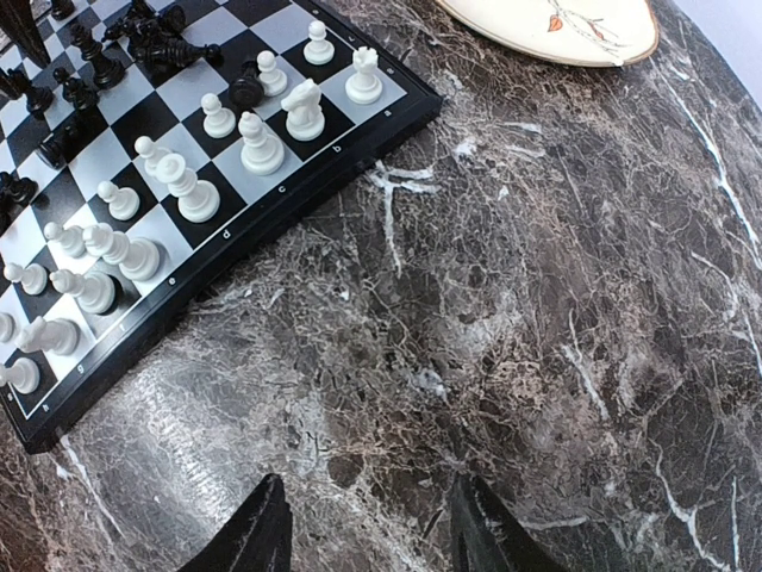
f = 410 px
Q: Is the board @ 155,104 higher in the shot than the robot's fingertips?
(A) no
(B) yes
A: (B)
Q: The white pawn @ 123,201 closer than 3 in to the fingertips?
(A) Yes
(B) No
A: (B)
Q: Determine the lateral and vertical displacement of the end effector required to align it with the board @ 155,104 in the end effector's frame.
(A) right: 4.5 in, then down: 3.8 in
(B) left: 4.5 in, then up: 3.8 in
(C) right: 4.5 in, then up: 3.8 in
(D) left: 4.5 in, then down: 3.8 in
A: (B)
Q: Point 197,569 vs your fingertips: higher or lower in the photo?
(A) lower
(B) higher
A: (A)
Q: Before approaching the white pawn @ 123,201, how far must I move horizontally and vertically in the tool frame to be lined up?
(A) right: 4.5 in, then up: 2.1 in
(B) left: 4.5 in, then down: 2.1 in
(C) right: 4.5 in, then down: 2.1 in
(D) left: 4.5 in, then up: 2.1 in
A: (D)
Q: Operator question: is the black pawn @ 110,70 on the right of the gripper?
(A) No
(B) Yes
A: (A)
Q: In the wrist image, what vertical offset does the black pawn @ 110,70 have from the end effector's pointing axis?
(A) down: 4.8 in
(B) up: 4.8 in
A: (B)
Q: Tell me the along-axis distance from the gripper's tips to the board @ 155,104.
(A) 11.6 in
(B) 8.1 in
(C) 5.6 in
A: (C)
